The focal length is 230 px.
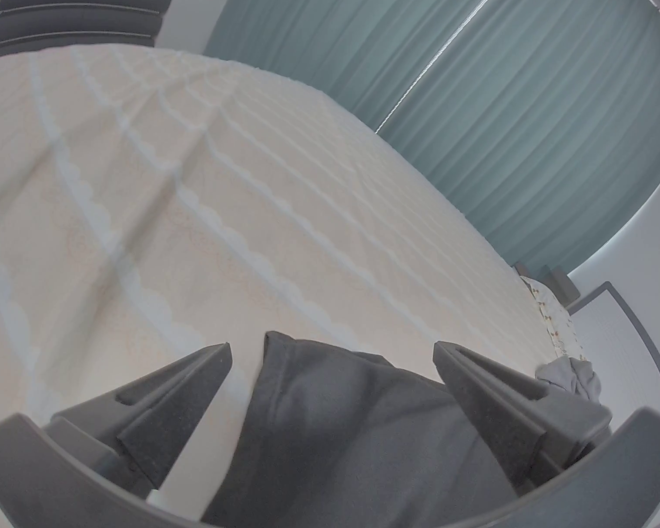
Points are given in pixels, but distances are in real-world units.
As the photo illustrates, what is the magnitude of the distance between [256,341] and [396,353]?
124 mm

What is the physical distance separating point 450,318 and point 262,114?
0.447 meters

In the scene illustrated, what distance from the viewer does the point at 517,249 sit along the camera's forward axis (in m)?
1.254

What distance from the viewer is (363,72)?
1.041 m

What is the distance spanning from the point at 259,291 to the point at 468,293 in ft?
1.280

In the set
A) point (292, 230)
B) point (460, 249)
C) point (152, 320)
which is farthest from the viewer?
point (460, 249)

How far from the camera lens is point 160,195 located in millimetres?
140

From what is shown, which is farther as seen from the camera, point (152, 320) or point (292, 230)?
point (292, 230)

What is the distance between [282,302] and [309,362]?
0.047 m

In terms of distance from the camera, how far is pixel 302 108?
0.506 m

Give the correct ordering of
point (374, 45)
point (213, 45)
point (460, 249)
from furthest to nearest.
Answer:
point (213, 45) → point (374, 45) → point (460, 249)

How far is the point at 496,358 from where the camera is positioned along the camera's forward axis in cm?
30.6

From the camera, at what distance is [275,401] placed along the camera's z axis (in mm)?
109

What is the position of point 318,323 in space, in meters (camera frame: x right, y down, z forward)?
(-0.009, 0.044, 0.166)

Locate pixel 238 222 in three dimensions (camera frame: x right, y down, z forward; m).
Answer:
(-0.076, -0.034, 0.176)

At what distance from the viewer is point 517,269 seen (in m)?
1.313

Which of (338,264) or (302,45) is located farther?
(302,45)

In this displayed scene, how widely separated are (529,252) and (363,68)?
1625 mm

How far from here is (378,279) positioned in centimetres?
24.3

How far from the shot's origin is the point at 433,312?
269mm

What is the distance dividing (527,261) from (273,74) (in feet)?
6.051

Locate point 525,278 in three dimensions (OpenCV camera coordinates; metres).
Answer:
(1.131, 0.116, 1.056)

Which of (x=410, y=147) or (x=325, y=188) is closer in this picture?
(x=325, y=188)
